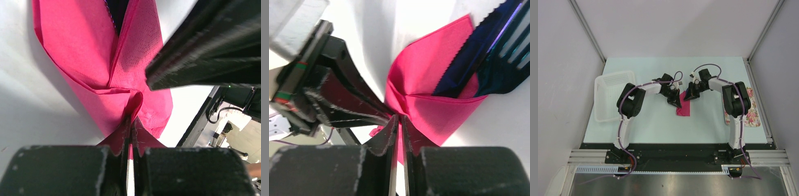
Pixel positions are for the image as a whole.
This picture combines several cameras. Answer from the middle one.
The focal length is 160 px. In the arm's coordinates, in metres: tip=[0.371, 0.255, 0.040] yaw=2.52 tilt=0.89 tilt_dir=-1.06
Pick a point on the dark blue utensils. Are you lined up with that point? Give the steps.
Dark blue utensils: pixel (497, 49)
Going straight down, the gripper lands at: (417, 107)
Offset right in the picture ≈ 0.058 m
Offset up in the picture ≈ 0.070 m
Picture right, in the arm's axes = (cos(yaw), sin(yaw)) = (cos(2.52), sin(2.52)) = (-0.813, 0.582)
Picture up, in the arm's axes = (-sin(yaw), cos(yaw)) = (-0.582, -0.813)
Move = offset right × picture right + offset up × picture up = 0.058 × (-0.813, 0.582) + 0.070 × (-0.582, -0.813) = (-0.088, -0.023) m
Target = tip + move = (0.371, 0.255) + (-0.088, -0.023) = (0.283, 0.232) m
Length of the move = √((-0.088)² + (-0.023)²) = 0.091 m
Lined up (within 0.02 m)? 0.091 ≥ 0.02, so no
